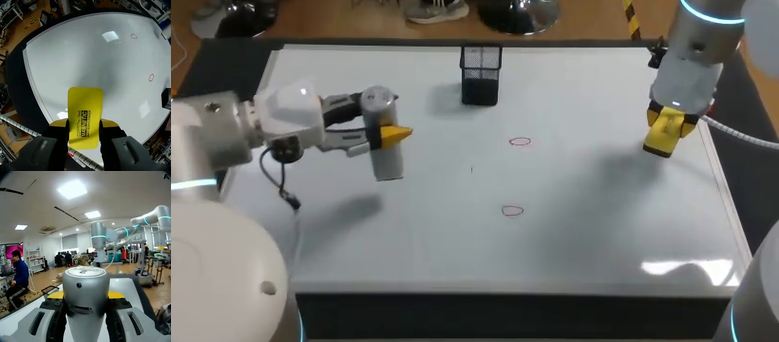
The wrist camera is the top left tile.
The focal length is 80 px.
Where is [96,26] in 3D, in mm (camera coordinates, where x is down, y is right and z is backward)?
(-193, 36, -187)

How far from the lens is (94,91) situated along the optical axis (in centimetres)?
9.6

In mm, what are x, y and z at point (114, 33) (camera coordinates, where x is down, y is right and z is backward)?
(-171, 96, -188)

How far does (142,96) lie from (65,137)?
23.6 cm

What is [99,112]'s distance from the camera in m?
0.09

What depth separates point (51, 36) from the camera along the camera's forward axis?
181 millimetres

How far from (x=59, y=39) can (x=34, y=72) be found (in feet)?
0.40

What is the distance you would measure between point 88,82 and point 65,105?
0.08 metres

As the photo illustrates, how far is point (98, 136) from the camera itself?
89 mm

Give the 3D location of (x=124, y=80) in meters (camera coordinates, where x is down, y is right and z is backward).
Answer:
(-0.015, 0.107, -0.184)

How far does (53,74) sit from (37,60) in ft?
0.24

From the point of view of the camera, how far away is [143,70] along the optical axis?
188mm

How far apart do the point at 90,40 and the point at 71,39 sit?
0.184ft

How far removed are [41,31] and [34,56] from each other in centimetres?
10.6

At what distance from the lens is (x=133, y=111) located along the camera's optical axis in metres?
0.18

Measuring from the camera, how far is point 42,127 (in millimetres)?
173

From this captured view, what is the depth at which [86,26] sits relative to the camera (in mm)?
186

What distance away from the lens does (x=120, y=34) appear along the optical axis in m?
0.19
